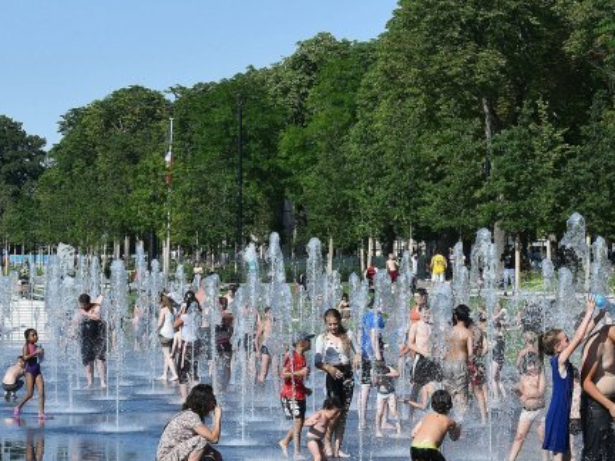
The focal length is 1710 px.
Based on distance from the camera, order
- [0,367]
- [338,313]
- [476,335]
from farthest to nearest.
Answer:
[0,367], [476,335], [338,313]

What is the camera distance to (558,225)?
67.9m

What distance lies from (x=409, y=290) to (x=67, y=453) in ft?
88.3

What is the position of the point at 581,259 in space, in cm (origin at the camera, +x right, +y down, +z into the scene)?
(1164, 125, 7219)

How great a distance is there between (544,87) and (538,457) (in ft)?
193

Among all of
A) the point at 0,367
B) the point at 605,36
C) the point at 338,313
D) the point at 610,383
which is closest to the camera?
the point at 610,383

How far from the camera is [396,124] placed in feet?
255

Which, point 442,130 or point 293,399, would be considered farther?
point 442,130

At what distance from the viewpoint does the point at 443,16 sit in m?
72.6

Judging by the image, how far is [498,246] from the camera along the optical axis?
2814 inches

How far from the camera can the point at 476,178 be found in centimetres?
7134

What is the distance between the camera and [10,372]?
23.2m

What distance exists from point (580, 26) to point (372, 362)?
1979 inches

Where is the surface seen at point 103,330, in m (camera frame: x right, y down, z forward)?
(-3.14, 1.54, 26.49)

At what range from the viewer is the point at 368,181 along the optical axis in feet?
254

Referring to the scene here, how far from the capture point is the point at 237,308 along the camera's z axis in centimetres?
2823

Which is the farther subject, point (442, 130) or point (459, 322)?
point (442, 130)

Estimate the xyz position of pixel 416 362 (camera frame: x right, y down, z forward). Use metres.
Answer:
(1.25, 1.51, 19.61)

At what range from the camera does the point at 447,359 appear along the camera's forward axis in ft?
61.5

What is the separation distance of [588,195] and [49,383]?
127 feet

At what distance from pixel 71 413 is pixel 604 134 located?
147 ft

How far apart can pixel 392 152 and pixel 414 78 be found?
3419 millimetres
